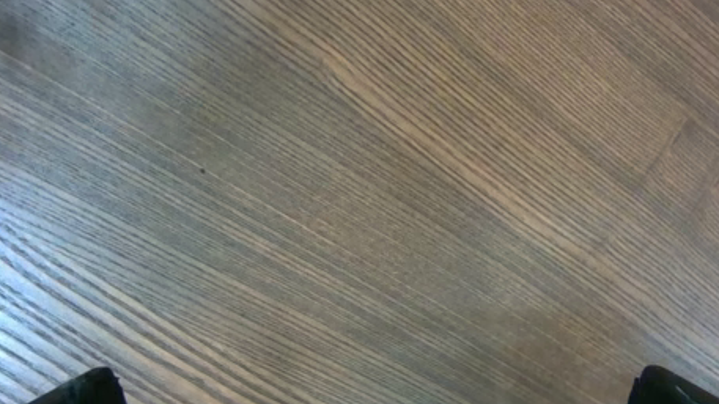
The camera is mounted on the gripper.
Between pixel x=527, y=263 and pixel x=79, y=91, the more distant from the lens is pixel x=527, y=263.
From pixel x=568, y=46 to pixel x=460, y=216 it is 9.7 centimetres.
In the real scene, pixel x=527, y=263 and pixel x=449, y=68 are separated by 10.2 centimetres, point to point.
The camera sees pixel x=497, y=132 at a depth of 23.9 centimetres.
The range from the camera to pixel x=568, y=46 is 24.2 centimetres.
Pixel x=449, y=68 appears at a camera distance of 23.3 centimetres.
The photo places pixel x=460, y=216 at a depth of 24.0 centimetres.
